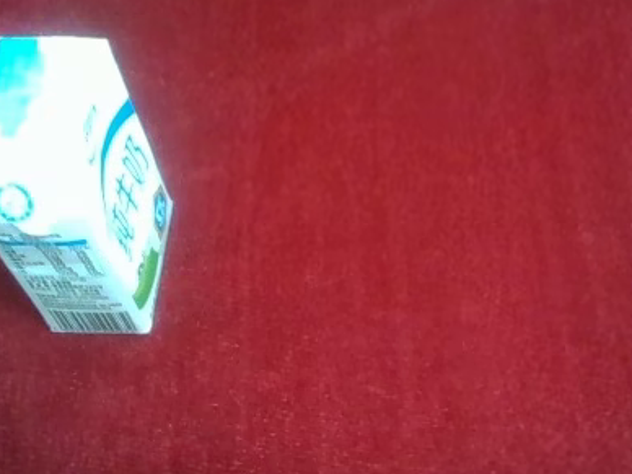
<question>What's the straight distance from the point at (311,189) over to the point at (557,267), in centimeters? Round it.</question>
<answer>~11 centimeters</answer>
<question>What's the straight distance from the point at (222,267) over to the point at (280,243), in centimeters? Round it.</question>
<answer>~3 centimeters</answer>
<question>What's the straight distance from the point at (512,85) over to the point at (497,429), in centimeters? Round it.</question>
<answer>~16 centimeters</answer>
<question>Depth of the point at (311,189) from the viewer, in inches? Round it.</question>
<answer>About 17 inches.</answer>
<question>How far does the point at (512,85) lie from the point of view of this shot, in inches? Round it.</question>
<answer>18 inches, roughly.</answer>
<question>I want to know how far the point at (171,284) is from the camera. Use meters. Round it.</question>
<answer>The point at (171,284) sits about 0.41 meters away.</answer>
